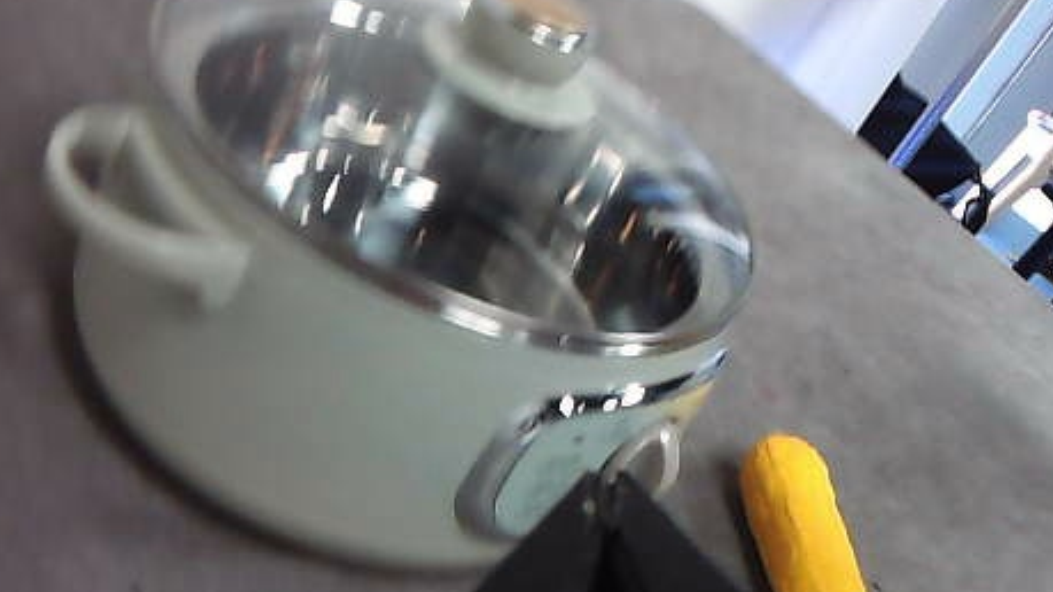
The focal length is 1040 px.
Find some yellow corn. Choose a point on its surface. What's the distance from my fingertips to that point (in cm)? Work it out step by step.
Where the fingertips would meet: pixel (613, 547), depth ≈ 12.3 cm
Yellow corn: pixel (788, 496), depth ≈ 50.3 cm
Ahead = object depth - fingertip depth = 50.3 - 12.3 = 38.0 cm
Right of the fingertips ≈ 8.8 cm
Down from the fingertips ≈ 6.7 cm
Straight-line distance = √(ahead² + right² + down²) = √(38.0² + 8.8² + 6.7²) = 39.6 cm
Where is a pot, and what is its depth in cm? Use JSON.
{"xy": [453, 317], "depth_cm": 30.0}
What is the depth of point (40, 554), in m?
0.336
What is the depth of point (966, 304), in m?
0.881
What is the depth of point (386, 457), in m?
0.328
